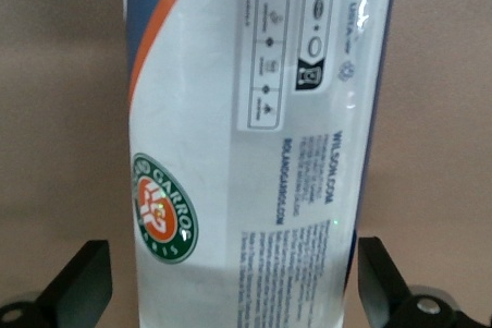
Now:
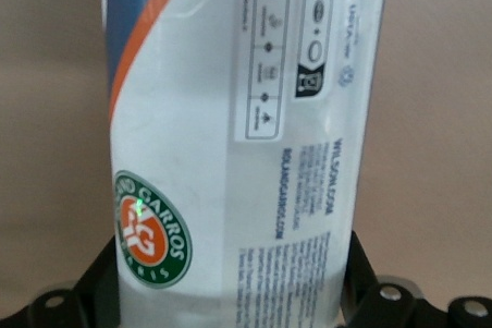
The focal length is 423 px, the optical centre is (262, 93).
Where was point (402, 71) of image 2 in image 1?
out of view
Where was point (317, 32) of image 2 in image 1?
moved
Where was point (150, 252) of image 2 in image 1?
moved
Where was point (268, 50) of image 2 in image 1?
moved
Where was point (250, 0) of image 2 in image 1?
moved
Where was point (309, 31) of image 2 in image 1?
moved
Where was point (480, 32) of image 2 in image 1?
out of view
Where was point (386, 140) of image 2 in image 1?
hidden
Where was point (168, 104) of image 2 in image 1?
moved
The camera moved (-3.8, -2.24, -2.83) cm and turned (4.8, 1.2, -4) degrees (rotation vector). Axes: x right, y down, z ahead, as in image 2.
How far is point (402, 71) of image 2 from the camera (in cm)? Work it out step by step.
Match in image 1: out of view, so can't triangulate
Estimated depth ≈ 18.2 cm
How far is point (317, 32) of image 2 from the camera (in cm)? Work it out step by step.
Match in image 1: it moved, so can't triangulate
Estimated depth ≈ 8.2 cm
